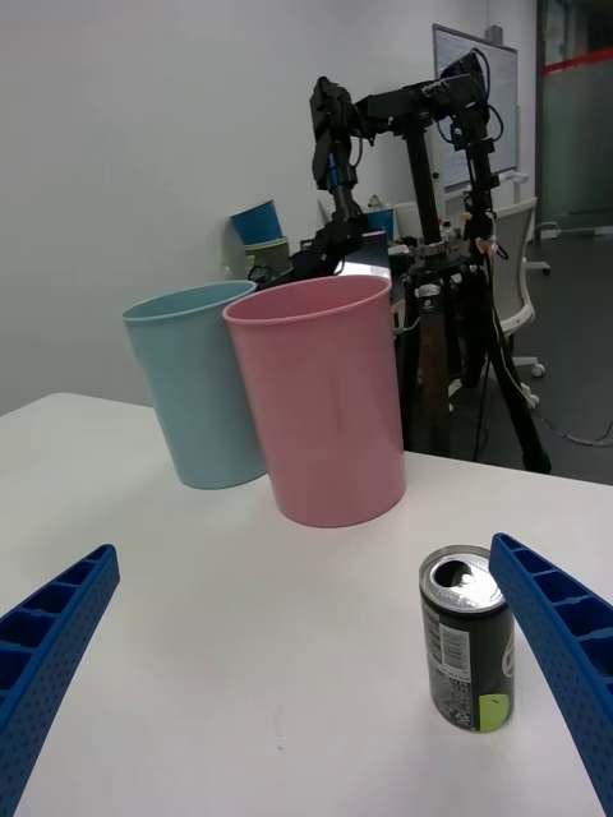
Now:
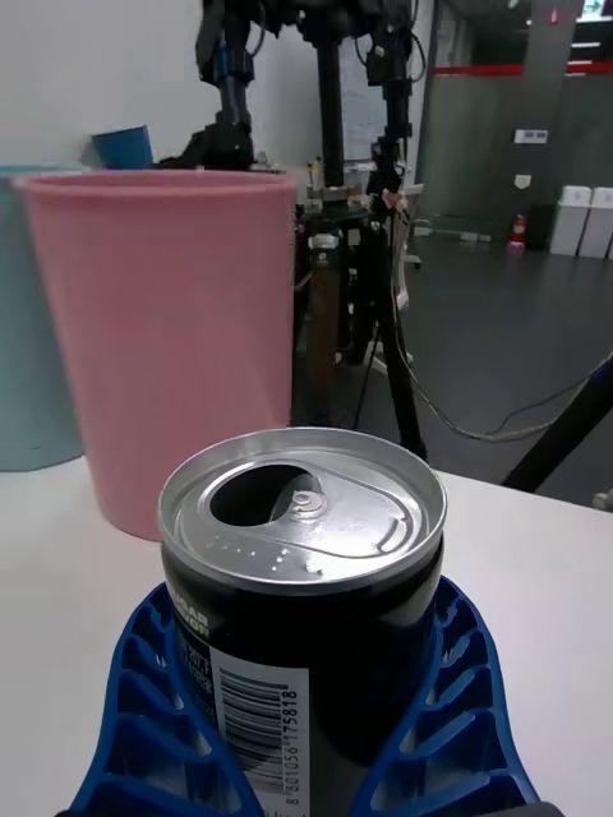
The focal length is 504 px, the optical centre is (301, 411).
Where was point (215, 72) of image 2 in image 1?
[328, 183]
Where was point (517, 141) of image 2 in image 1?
out of view
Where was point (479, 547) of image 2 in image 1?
[550, 522]
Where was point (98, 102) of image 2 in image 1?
[232, 188]
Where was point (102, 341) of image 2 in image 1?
[280, 401]
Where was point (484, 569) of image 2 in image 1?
[552, 537]
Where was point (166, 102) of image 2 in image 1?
[286, 173]
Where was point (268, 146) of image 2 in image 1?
[379, 188]
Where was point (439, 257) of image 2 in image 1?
[571, 258]
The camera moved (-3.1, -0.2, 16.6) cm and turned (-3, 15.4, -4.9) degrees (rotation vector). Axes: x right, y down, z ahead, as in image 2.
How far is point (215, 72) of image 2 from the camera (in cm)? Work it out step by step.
In image 1: (328, 183)
Lens distortion: too large to triangulate
Depth by eye ≈ 57.9 cm
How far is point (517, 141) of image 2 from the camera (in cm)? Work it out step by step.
In image 1: out of view, so can't triangulate
Depth by eye ≈ 565.9 cm
